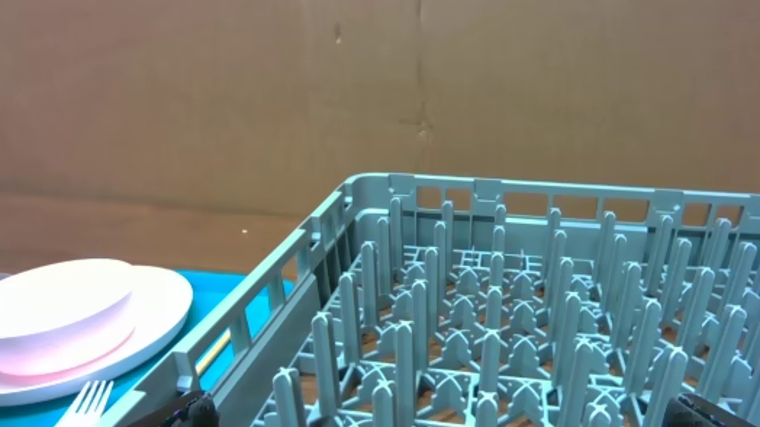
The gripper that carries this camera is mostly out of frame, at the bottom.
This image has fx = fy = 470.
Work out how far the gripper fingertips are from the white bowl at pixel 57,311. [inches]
The white bowl at pixel 57,311 is 15.9 inches away.
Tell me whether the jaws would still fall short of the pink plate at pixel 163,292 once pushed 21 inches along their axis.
No
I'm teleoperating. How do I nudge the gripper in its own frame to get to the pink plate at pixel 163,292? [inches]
It's 10.0 inches to the left, 5.7 inches down and 11.6 inches forward.
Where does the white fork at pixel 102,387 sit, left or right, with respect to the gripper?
Left, I think.
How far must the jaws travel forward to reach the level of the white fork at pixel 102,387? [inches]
Around 7.5 inches to go.
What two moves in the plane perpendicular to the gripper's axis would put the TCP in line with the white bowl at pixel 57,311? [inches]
The sideways and vertical offset from the gripper's axis to the white bowl at pixel 57,311 is 11.9 inches to the left and 5.0 inches down.
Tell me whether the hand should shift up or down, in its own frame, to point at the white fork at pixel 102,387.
The gripper should go down.
